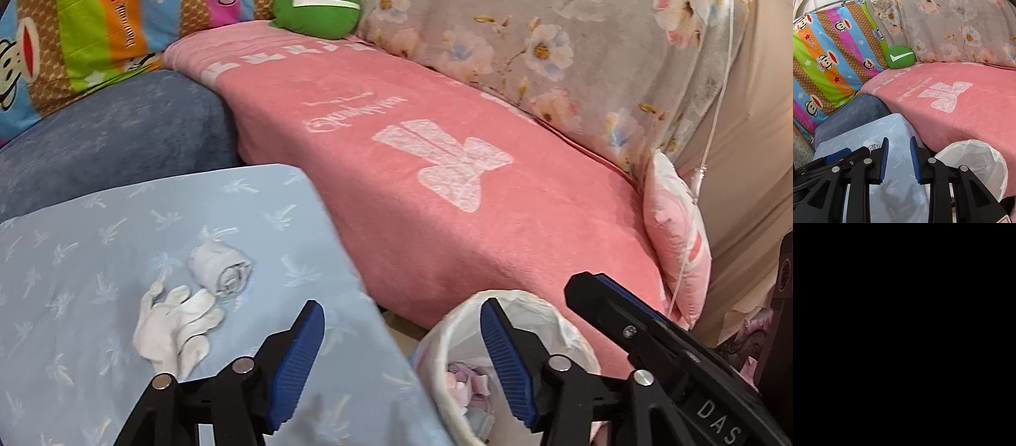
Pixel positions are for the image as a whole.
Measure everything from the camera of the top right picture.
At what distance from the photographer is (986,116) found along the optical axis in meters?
0.295

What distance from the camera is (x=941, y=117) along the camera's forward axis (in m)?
0.384

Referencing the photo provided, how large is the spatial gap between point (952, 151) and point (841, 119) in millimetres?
855

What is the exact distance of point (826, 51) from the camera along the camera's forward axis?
68.0 centimetres

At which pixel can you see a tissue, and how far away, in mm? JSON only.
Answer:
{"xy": [871, 144], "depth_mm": 383}

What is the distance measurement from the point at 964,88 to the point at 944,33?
585mm

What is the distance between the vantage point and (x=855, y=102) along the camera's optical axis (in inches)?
38.35

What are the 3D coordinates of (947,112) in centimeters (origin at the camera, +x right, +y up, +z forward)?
(16.3, -0.4, 38.2)

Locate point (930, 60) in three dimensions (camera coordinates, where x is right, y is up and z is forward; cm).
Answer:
(29.0, 55.4, 103.7)

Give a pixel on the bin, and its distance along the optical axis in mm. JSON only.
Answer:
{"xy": [984, 161], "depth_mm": 261}

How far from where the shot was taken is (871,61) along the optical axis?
106.7 centimetres

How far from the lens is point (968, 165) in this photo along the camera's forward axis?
330mm

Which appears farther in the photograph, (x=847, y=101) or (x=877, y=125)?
(x=847, y=101)

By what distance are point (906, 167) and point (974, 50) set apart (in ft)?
2.976

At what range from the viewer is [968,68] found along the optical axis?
0.634 meters

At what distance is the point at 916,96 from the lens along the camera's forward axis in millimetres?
544

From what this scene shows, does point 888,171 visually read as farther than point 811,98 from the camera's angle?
No

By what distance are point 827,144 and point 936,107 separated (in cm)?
69.8

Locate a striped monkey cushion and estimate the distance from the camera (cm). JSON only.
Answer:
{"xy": [821, 68], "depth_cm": 70.6}

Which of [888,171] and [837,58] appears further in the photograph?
[837,58]
